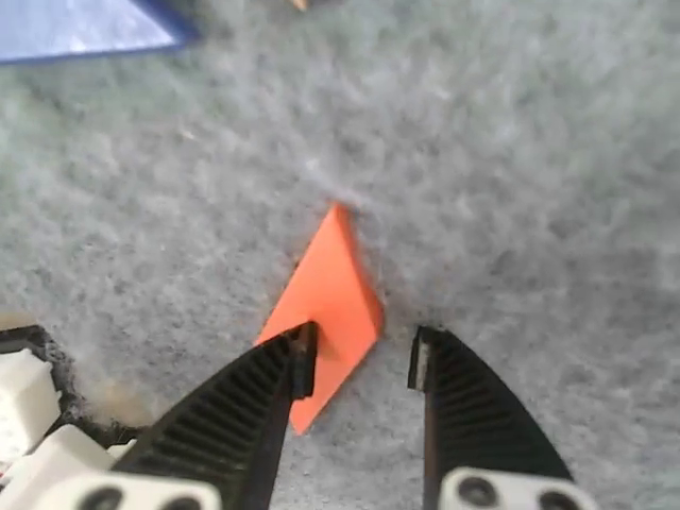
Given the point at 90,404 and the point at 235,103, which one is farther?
the point at 90,404

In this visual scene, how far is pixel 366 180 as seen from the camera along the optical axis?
0.354 ft

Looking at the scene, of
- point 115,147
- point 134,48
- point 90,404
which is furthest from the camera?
point 90,404

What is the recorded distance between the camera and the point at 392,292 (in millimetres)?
123

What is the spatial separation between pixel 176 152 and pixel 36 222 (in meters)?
0.05

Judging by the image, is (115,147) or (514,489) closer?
(514,489)

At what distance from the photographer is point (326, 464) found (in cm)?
17.0

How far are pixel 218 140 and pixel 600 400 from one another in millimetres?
117

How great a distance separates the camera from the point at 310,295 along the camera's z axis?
125 mm

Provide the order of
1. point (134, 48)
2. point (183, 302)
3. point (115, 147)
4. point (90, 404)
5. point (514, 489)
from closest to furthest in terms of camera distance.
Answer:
point (514, 489) → point (134, 48) → point (115, 147) → point (183, 302) → point (90, 404)

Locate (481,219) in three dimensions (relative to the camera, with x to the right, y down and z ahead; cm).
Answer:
(3.2, -0.7, 10.7)

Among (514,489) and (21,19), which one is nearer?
(514,489)

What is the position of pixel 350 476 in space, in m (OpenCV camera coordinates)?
(0.005, 0.080, 0.171)

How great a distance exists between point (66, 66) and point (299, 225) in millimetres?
63

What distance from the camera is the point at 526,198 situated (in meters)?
0.10

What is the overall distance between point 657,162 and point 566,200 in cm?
1.7

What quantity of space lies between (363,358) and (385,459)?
46 millimetres

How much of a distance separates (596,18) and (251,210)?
0.08 metres

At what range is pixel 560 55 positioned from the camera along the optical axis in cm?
8.7

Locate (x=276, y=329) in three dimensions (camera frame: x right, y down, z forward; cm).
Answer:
(-1.6, 2.2, 13.4)

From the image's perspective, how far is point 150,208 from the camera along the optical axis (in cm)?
12.5

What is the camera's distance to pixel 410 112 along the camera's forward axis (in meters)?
0.10

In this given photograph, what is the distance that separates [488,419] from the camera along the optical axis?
91 millimetres
